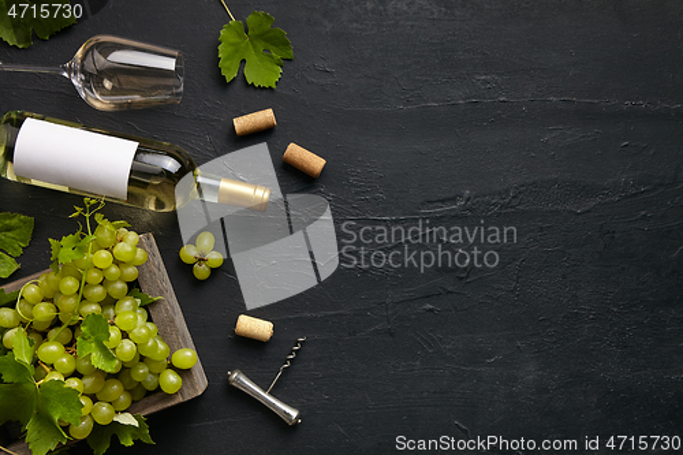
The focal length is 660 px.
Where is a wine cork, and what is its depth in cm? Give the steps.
Location: (303, 160)
Edges: (286, 150), (321, 170)
Size in the image = sqrt((321 - 286)^2 + (170 - 150)^2) = 40 px
Physical size: about 4.4 cm
Depth = focal length * physical size / size in the image = 660 * 4.4 / 40 = 72.6 cm
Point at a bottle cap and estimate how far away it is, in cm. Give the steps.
Location: (243, 194)
Edges: (219, 189), (267, 200)
Size in the image = sqrt((267 - 219)^2 + (200 - 189)^2) = 49 px
Physical size: about 5.1 cm
Depth = focal length * physical size / size in the image = 660 * 5.1 / 49 = 68.7 cm
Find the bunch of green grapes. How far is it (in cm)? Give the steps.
Location: (202, 256)
Edges: (201, 232), (202, 279)
Size in the image = sqrt((202 - 201)^2 + (279 - 232)^2) = 47 px
Physical size: about 5.0 cm
Depth = focal length * physical size / size in the image = 660 * 5.0 / 47 = 70.2 cm
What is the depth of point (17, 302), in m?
0.655
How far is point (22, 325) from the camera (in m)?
0.661
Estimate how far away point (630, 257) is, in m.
0.761
